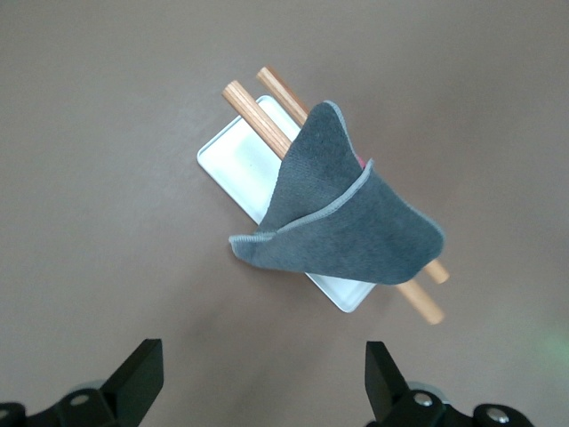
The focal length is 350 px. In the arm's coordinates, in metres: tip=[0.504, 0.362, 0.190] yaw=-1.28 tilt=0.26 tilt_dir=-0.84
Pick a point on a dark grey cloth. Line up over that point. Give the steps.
Dark grey cloth: at (334, 221)
Going straight down, the gripper lands at: (233, 283)
Gap right in the picture ~ 0.049 m
Gap up in the picture ~ 0.060 m
Picture right, in the arm's axes = (cos(yaw), sin(yaw)) = (cos(-1.28), sin(-1.28)) = (0.287, -0.958)
Picture up, in the arm's axes = (-sin(yaw), cos(yaw)) = (0.958, 0.287)
Move = gap right * picture right + gap up * picture up = 0.049 * (0.287, -0.958) + 0.060 * (0.958, 0.287) = (0.072, -0.030) m
Goal = tip + move = (0.504, 0.362) + (0.072, -0.030) = (0.576, 0.332) m
Distance to move = sqrt(0.072**2 + (-0.030)**2) = 0.078 m
Lined up before moving (within 0.02 m)? 0.078 >= 0.02, so no
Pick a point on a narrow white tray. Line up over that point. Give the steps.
Narrow white tray: at (236, 157)
Going straight down, the gripper lands at: (233, 283)
Gap right in the picture ~ 0.005 m
Gap up in the picture ~ 0.130 m
Picture right, in the arm's axes = (cos(yaw), sin(yaw)) = (cos(-1.28), sin(-1.28)) = (0.287, -0.958)
Picture up, in the arm's axes = (-sin(yaw), cos(yaw)) = (0.958, 0.287)
Move = gap right * picture right + gap up * picture up = 0.005 * (0.287, -0.958) + 0.130 * (0.958, 0.287) = (0.126, 0.033) m
Goal = tip + move = (0.504, 0.362) + (0.126, 0.033) = (0.630, 0.395) m
Distance to move = sqrt(0.126**2 + 0.033**2) = 0.130 m
Lined up before moving (within 0.02 m)? 0.130 >= 0.02, so no
